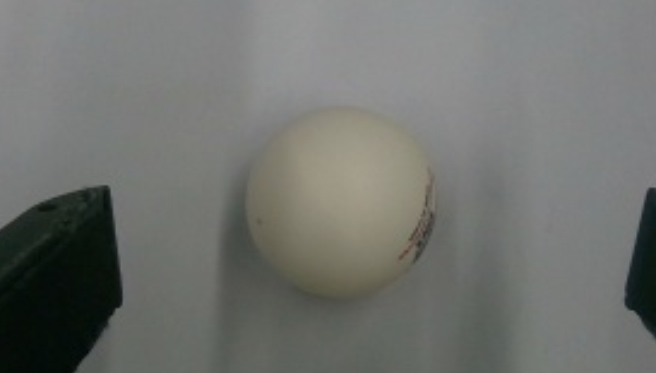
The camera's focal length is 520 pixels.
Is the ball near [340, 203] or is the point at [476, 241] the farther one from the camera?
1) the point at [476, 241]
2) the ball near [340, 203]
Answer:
1) the point at [476, 241]
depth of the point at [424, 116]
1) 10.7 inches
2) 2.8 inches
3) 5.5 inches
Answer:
3) 5.5 inches
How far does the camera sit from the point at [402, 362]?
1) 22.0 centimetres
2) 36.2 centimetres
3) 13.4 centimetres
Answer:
3) 13.4 centimetres
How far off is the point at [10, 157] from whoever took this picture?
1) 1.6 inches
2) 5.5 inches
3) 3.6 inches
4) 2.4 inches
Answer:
2) 5.5 inches
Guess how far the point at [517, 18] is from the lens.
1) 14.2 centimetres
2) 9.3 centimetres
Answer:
1) 14.2 centimetres
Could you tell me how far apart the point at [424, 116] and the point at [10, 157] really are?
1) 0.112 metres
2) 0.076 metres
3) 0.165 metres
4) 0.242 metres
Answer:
1) 0.112 metres
